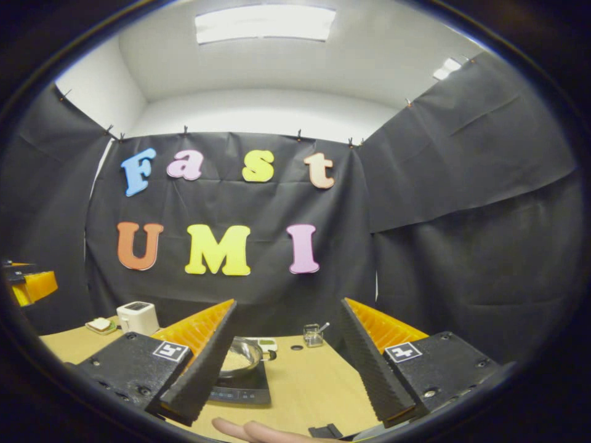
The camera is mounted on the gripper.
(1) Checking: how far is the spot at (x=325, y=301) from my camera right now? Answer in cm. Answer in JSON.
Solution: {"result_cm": 102.1}
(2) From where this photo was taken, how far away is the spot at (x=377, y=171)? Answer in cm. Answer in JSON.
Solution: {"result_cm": 115.9}
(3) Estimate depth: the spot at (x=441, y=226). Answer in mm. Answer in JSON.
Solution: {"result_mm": 696}
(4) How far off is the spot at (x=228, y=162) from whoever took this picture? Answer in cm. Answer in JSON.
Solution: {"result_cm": 119.2}
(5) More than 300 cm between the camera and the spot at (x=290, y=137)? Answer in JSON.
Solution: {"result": false}
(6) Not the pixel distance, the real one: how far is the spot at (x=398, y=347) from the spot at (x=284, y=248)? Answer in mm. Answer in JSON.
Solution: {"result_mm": 1026}
